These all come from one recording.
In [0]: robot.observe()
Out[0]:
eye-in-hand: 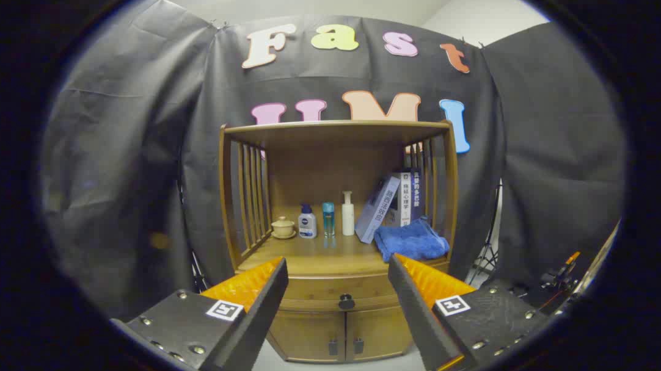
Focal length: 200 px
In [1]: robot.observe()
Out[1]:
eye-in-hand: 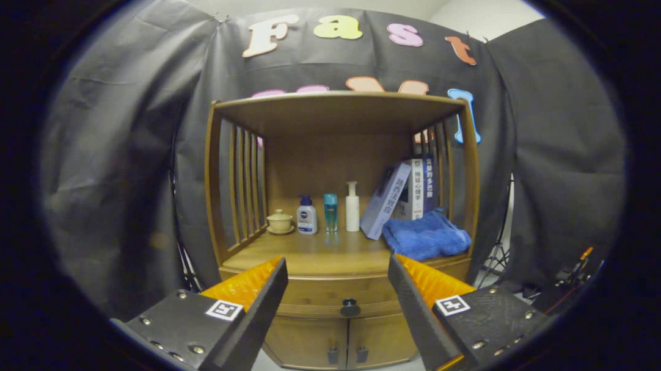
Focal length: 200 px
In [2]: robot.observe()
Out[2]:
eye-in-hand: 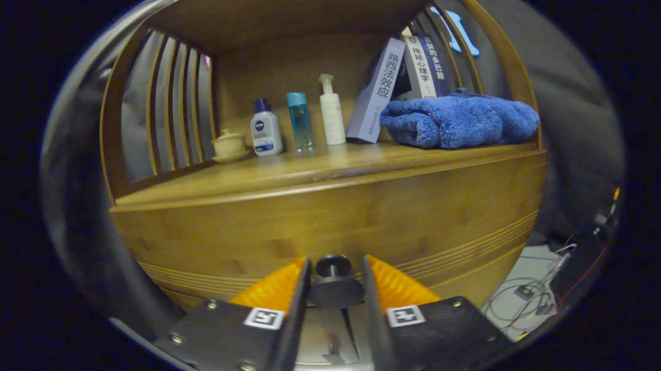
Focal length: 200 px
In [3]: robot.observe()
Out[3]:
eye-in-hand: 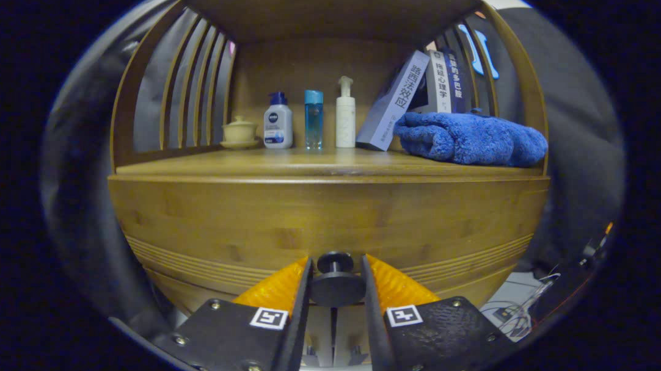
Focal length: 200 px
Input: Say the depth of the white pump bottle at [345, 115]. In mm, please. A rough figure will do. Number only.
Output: 424
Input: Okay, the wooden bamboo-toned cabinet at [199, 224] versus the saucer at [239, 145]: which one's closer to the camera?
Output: wooden bamboo-toned cabinet
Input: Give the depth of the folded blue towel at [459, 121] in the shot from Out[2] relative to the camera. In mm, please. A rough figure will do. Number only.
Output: 144
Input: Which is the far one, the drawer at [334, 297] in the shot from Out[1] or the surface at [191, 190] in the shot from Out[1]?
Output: surface at [191, 190] in the shot from Out[1]
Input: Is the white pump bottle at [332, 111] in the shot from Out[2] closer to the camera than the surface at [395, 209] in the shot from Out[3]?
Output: No.
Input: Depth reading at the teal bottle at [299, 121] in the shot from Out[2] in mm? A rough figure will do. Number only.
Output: 405
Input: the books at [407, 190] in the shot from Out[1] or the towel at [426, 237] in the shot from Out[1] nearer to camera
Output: towel
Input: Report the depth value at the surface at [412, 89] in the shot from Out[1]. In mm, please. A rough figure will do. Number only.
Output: 712
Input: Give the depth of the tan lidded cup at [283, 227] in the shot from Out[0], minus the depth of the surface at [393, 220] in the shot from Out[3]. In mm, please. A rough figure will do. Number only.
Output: 538
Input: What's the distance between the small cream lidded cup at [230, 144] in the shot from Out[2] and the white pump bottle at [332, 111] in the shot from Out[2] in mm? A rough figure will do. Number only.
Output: 239
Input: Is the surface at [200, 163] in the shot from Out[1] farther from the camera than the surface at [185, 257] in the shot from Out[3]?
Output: Yes.
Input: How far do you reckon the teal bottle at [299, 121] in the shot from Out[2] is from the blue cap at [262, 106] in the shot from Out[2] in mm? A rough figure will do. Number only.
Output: 93
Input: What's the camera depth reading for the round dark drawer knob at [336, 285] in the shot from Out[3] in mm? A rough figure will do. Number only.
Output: 114
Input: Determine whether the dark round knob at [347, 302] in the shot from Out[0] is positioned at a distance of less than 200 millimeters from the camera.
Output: No.
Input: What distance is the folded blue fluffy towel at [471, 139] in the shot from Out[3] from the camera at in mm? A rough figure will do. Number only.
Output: 152
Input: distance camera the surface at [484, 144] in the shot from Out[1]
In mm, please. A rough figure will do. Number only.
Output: 727
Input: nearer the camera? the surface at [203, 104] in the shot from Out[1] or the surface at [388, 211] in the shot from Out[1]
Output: surface at [388, 211] in the shot from Out[1]
